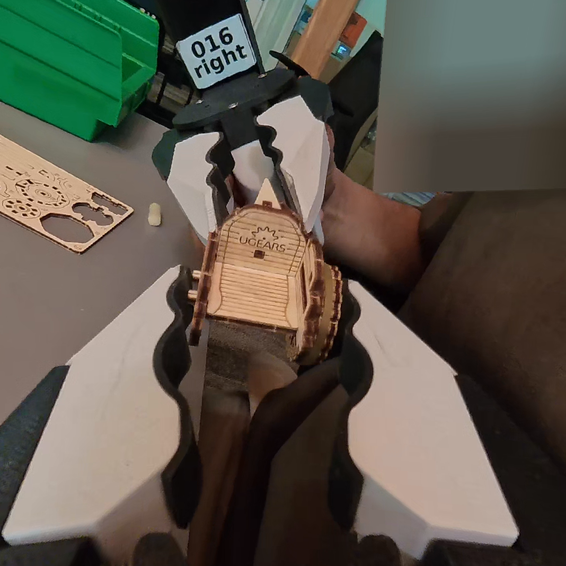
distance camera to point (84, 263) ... 10.9 inches
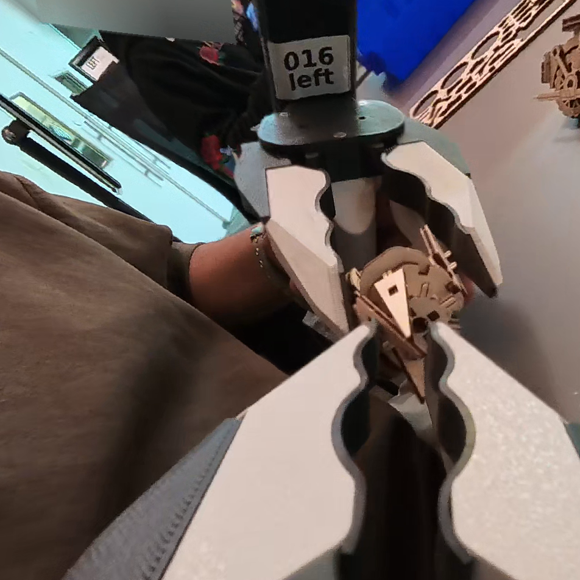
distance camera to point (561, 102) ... 10.9 inches
